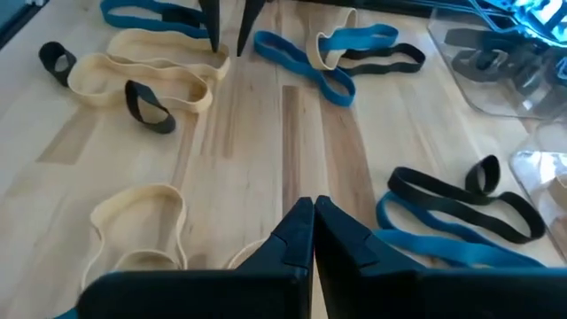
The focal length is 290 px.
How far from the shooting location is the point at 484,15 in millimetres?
347

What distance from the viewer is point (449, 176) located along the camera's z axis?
0.297 metres

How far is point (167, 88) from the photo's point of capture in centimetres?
31.4

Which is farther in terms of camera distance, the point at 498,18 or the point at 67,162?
the point at 498,18

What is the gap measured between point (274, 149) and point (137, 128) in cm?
13.4

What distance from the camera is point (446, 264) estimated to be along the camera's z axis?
236 mm

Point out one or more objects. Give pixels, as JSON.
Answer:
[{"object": "blue band", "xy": [443, 237]}, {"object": "long black band", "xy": [461, 197]}]

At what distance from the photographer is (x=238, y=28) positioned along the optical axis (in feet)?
1.326

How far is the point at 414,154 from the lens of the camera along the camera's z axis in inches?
12.11

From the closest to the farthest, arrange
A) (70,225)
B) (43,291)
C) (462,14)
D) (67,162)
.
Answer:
1. (43,291)
2. (70,225)
3. (67,162)
4. (462,14)

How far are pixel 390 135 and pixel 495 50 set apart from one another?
0.203m

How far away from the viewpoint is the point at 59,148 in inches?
9.95

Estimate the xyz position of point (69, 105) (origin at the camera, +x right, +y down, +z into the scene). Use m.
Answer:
(-0.218, -0.054, 0.282)

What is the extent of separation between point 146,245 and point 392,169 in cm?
23.3

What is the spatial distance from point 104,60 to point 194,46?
103 mm

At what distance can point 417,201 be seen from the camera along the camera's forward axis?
9.94 inches

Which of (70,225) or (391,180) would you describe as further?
(391,180)

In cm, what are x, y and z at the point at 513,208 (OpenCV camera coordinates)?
(22.1, 4.8, 28.0)
